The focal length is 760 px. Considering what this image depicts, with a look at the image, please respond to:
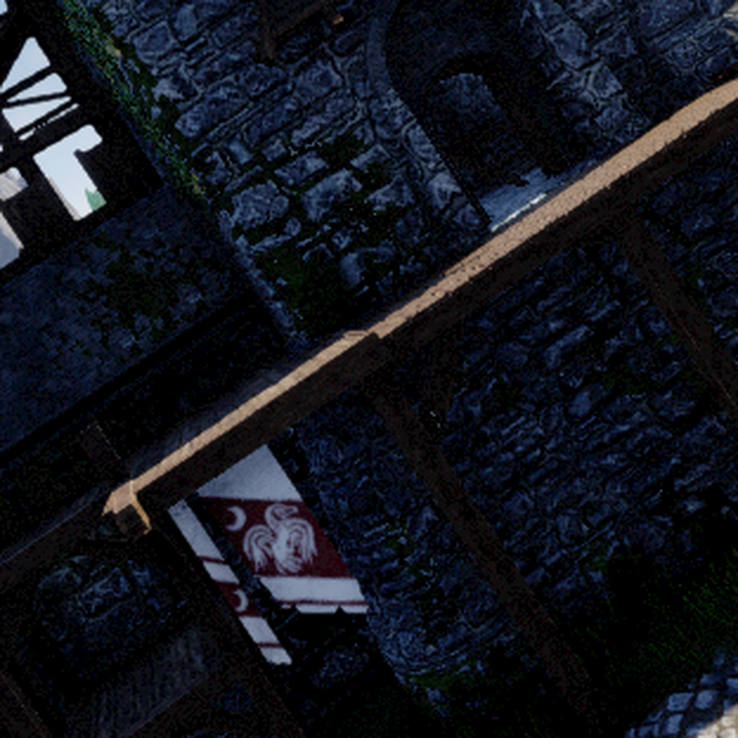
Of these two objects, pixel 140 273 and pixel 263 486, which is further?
pixel 140 273

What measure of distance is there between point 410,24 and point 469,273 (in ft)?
19.3

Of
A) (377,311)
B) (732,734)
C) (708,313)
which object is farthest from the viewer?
(708,313)

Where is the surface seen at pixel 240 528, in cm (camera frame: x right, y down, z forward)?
(-174, 207, 985)

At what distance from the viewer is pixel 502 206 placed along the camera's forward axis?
15658 mm

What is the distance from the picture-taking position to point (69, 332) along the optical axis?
1337cm

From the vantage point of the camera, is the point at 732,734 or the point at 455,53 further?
the point at 455,53

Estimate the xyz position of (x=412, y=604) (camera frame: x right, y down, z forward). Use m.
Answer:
(0.54, 3.50, 11.90)

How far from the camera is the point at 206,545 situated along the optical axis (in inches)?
376

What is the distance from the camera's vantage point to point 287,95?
489 inches

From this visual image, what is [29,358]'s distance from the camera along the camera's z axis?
13.1m

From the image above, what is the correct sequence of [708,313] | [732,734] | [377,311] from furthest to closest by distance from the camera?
1. [708,313]
2. [377,311]
3. [732,734]

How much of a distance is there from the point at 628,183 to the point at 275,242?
523 centimetres

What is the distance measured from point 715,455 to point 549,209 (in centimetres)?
476

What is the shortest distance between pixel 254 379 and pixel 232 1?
253 inches

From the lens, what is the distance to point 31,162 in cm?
1451

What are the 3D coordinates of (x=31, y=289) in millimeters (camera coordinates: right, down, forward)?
(-6299, -1470, 13153)

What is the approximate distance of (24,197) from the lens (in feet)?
45.9

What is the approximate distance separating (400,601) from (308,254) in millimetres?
5648

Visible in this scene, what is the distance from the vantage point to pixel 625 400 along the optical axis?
43.0ft

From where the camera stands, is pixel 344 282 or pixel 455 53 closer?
pixel 344 282

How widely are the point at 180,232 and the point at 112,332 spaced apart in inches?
91.5

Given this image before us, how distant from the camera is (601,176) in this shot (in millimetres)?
11724
